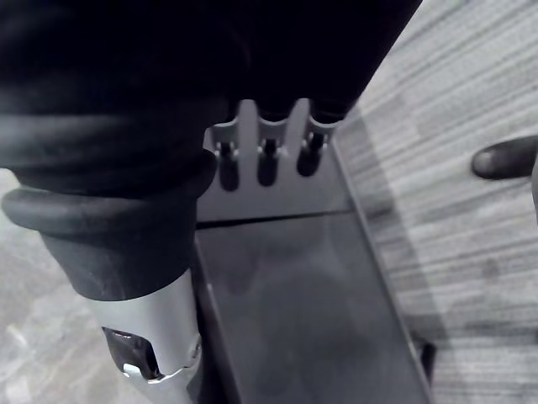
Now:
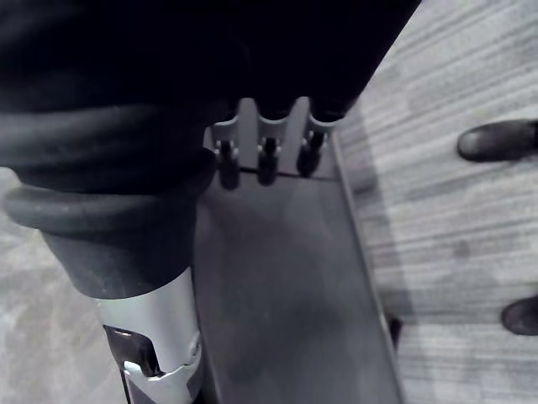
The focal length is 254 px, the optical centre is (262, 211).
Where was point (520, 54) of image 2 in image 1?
[524, 73]
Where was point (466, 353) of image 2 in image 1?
[507, 377]
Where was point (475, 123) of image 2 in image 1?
[487, 142]
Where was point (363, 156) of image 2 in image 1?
[377, 181]
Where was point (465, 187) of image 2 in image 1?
[485, 205]
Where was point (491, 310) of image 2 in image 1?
[529, 331]
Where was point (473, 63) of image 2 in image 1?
[478, 86]
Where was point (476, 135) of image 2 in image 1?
[489, 154]
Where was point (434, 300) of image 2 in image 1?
[467, 323]
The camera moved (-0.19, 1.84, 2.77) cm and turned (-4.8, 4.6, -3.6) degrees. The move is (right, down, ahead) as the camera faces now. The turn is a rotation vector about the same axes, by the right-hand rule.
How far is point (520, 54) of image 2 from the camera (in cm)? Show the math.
In image 1: (524, 73)
Lens distortion: too large to triangulate
Estimated depth ~ 42.1 cm
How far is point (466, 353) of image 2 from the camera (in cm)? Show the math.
In image 1: (507, 377)
Lens distortion: too large to triangulate
Estimated depth ~ 51.6 cm
